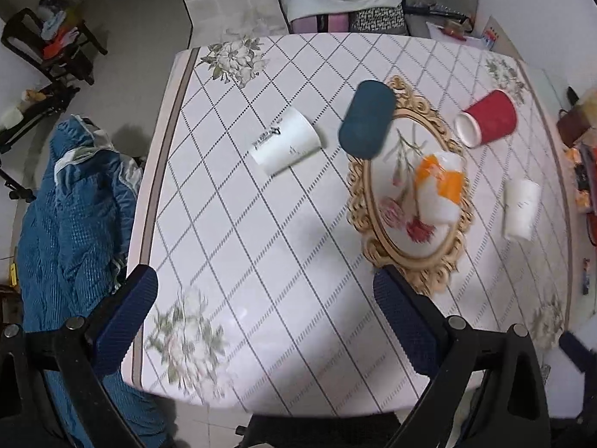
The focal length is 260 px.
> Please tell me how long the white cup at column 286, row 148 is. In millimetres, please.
Somewhere around 93 mm.
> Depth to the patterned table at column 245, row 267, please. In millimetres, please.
366 mm.
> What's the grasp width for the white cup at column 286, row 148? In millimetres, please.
That'd be about 64 mm.
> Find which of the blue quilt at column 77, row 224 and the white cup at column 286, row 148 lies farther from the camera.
I think the blue quilt.
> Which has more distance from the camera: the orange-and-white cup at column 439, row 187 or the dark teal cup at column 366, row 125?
The dark teal cup, I'd say.
